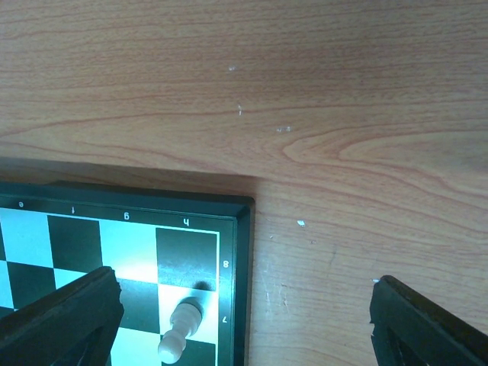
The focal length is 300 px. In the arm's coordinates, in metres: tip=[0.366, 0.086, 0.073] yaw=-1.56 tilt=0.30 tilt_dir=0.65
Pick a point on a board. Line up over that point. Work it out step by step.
Board: at (175, 247)
Where the gripper would land: (270, 223)
Offset right in the picture: about -0.044 m
Offset up in the picture: about -0.011 m
Picture right, in the arm's axes = (cos(yaw), sin(yaw)) = (cos(-1.56), sin(-1.56)) = (0.011, -1.000)
Picture up, in the arm's axes = (-sin(yaw), cos(yaw)) = (1.000, 0.011)
Move = offset right * picture right + offset up * picture up = -0.044 * (0.011, -1.000) + (-0.011) * (1.000, 0.011) = (-0.011, 0.044) m
New position = tip + move = (0.366, 0.086) + (-0.011, 0.044) = (0.355, 0.130) m
Length of the move = sqrt((-0.011)^2 + 0.044^2) = 0.045 m
Lined up before moving (within 0.02 m)? 0.045 >= 0.02, so no
